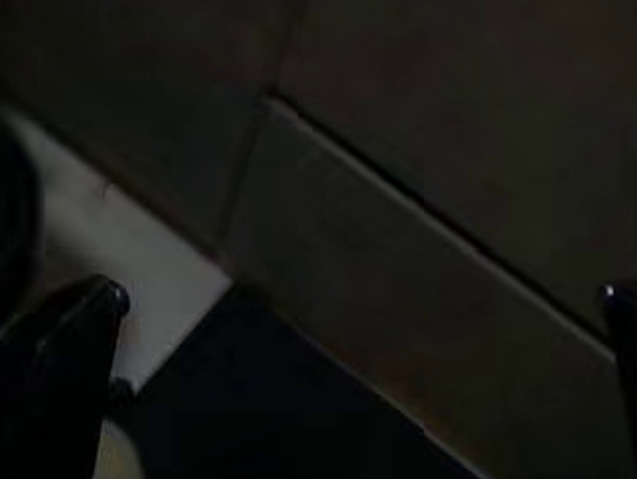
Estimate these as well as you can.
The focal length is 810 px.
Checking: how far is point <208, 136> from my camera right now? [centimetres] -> It's roughly 57.9cm from the lens.
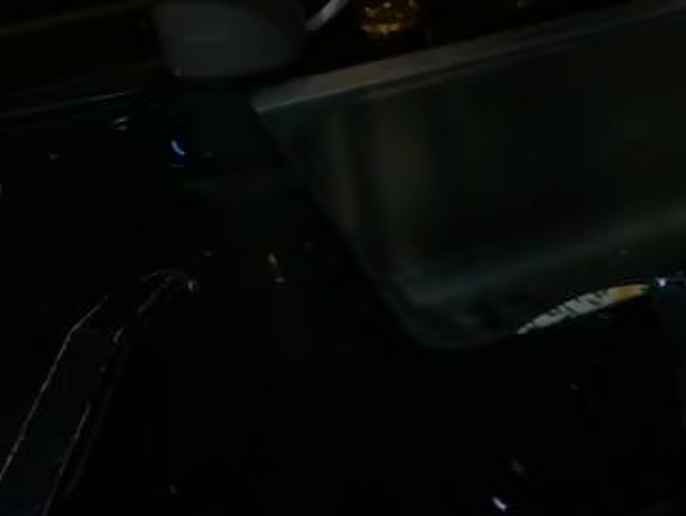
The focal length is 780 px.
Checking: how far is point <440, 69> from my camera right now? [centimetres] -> It's roughly 58.4cm from the lens.
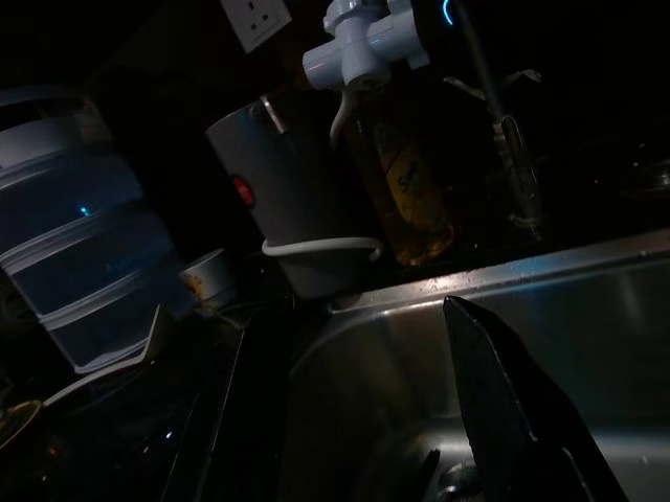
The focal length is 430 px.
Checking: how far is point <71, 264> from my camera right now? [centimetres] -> It's roughly 62.9cm from the lens.
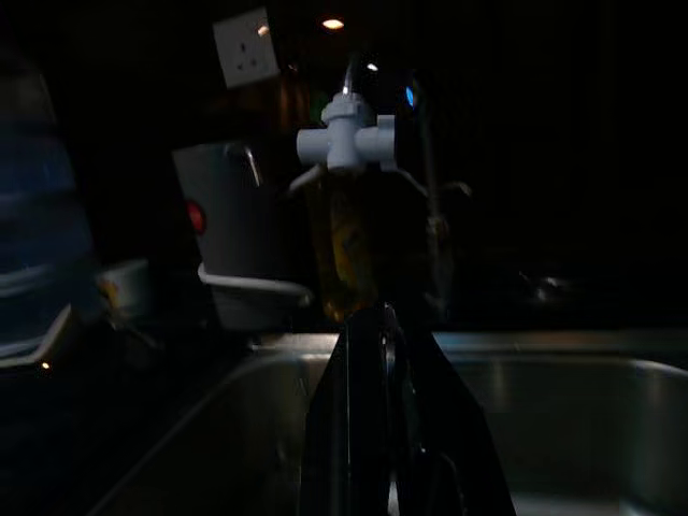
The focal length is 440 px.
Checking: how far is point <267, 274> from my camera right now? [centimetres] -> It's roughly 53.9cm from the lens.
